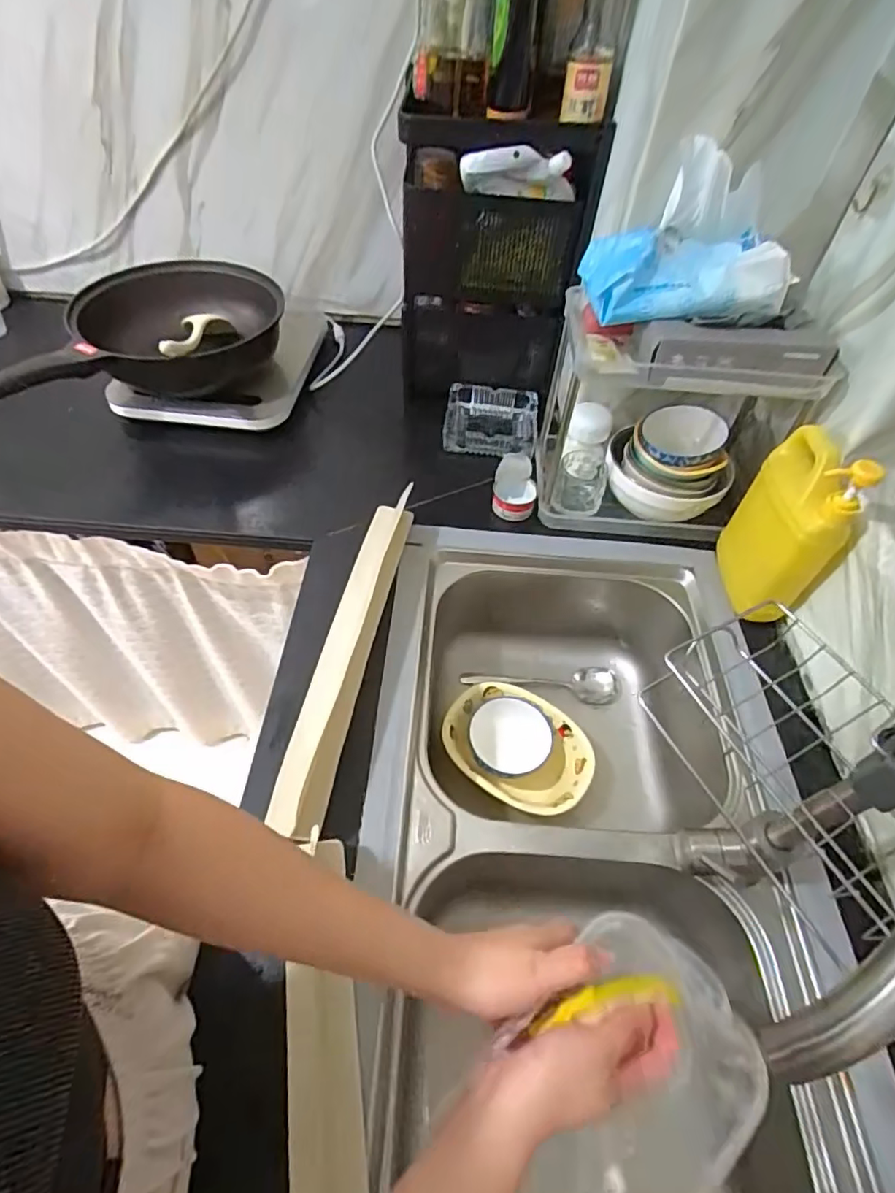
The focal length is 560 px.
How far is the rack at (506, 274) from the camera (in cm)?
85.5
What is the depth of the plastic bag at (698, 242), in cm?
59.9
